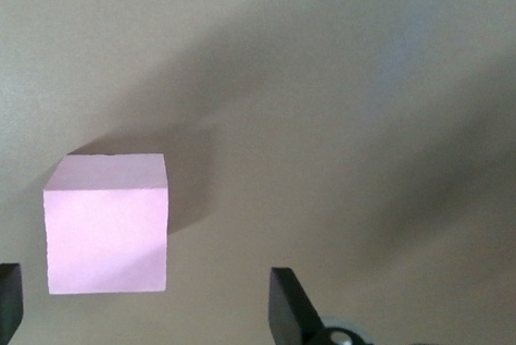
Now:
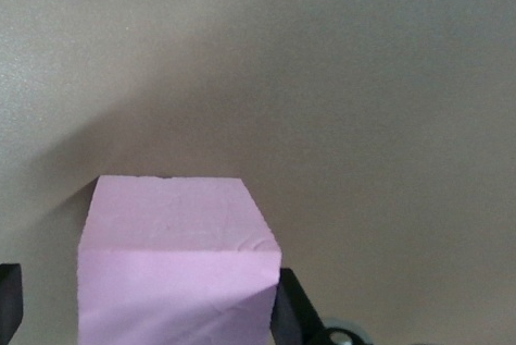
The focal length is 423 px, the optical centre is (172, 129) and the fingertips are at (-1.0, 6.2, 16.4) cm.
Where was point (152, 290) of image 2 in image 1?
[89, 215]
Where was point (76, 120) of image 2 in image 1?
[47, 118]
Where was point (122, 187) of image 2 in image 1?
[79, 160]
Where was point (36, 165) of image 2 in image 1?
[22, 150]
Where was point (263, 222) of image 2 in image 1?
[164, 175]
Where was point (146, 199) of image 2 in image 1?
[93, 166]
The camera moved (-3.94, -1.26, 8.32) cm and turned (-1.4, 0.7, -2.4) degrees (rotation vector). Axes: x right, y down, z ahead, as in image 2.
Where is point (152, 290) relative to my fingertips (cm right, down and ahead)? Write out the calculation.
Same point in image 1: (89, 215)
Lens distortion: small
Corrected for the turn = (89, 215) rotated by (1.4, -0.7, 2.4) degrees = (81, 201)
Parallax in y = 201 − 290 = -89 px
Pixels from centre = 201 − 129 = 72 px
Depth = (focal length × move down − pixels from centre × move ahead) ÷ parallax = (423 × (-1.26) − 72 × 8.32) ÷ (-89) = (-532.98 − 599.04) ÷ (-89) = -1132.02 ÷ (-89) = 12.7 cm
Right of the camera = (x − centre x) × depth ÷ focal length = (152 − 172) × 12.7 ÷ 423 = -0.6 cm
Down from the camera = (y − centre y) × depth ÷ focal length = (290 − 129) × 12.7 ÷ 423 = 4.8 cm
From the fingertips = (right, down, depth) − fingertips = (-0.6, 4.8, 12.7) − (-1.0, 6.2, 16.4) = (0.4, -1.4, -3.7) cm
Is that point where the fingertips would close? maybe
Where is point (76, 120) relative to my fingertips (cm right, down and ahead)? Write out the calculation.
Same point in image 1: (47, 118)
Lens distortion: small
Corrected for the turn = (47, 118) rotated by (1.4, -0.7, 2.4) degrees = (42, 102)
Parallax in x = 42 − 76 = -34 px
Pixels from centre = 42 − 172 = -130 px
Depth = (focal length × move right − pixels from centre × move ahead) ÷ parallax = (423 × (-3.94) − (-130) × 8.32) ÷ (-34) = (-1666.62 − (-1081.6)) ÷ (-34) = -585.02 ÷ (-34) = 17.2 cm
Right of the camera = (x − centre x) × depth ÷ focal length = (76 − 172) × 17.2 ÷ 423 = -3.9 cm
Down from the camera = (y − centre y) × depth ÷ focal length = (120 − 129) × 17.2 ÷ 423 = -0.4 cm
From the fingertips = (right, down, depth) − fingertips = (-3.9, -0.4, 17.2) − (-1.0, 6.2, 16.4) = (-2.9, -6.6, 0.8) cm
Is that point where the fingertips would close? no
